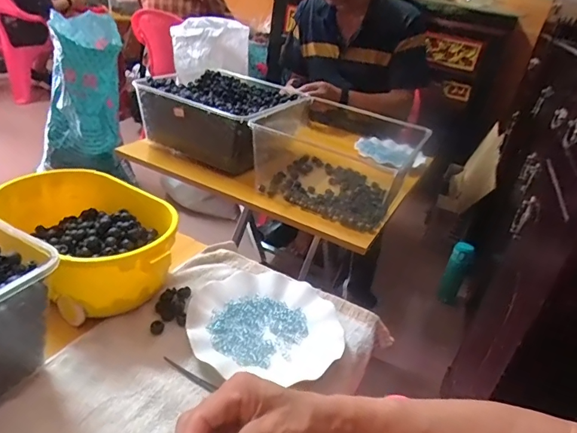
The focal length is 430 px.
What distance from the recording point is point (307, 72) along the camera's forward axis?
5.565ft

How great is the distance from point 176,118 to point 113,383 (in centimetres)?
63.0

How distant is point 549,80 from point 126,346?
1232 mm

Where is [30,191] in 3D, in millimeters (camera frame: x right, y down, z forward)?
(-354, -34, 591)

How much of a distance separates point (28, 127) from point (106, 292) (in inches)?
83.28

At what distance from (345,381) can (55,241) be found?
0.414 m

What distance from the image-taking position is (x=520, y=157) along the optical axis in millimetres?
1226

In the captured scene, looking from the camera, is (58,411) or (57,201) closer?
(58,411)

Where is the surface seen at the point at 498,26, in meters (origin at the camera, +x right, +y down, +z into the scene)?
(0.819, -0.741, 1.686)

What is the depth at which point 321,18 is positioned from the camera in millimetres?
1426

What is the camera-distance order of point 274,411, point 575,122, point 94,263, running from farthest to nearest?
point 575,122 → point 94,263 → point 274,411

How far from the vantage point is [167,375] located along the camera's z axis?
458 mm

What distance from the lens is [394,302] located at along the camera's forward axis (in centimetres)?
181.9

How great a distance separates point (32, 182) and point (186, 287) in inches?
10.16

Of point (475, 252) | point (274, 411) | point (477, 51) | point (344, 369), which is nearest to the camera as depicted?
point (274, 411)

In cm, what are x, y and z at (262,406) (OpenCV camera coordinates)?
(-2.0, 15.0, 34.2)

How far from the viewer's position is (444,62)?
176.3 cm

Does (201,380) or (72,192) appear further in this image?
(72,192)

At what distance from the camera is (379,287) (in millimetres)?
1838

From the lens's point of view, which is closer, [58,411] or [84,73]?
[58,411]

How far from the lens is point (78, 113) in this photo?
4.953 feet

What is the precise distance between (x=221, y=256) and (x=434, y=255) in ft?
4.339

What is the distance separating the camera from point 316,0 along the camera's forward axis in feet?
4.485
